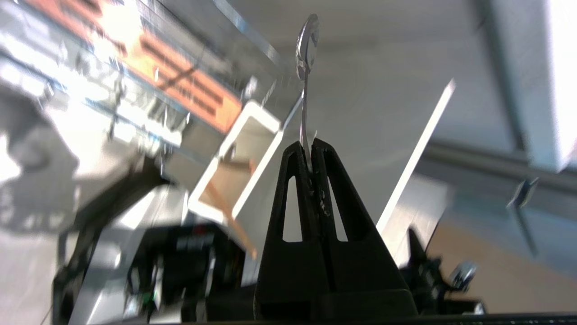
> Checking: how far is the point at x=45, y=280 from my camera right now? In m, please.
Estimated at 0.792m.
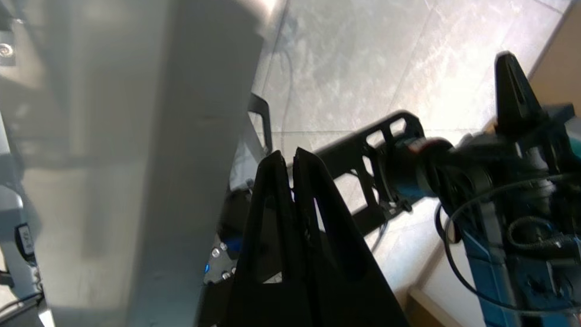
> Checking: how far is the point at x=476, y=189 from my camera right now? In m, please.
Estimated at 0.441m.
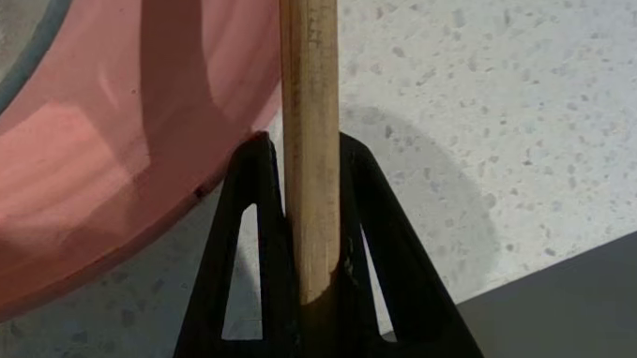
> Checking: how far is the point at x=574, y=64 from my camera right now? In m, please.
Estimated at 0.217m.
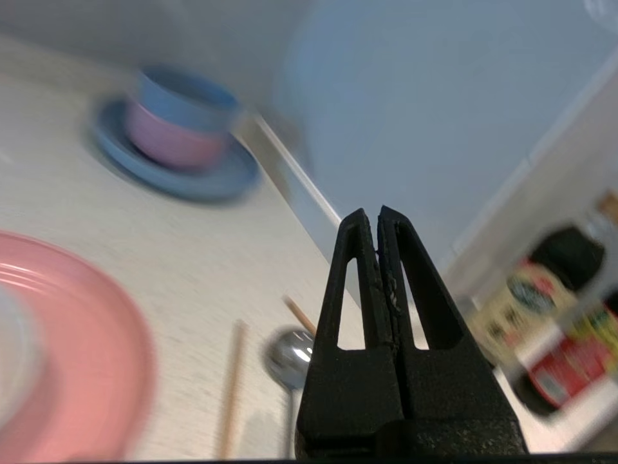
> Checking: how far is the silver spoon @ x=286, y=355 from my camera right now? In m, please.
Estimated at 0.349m.
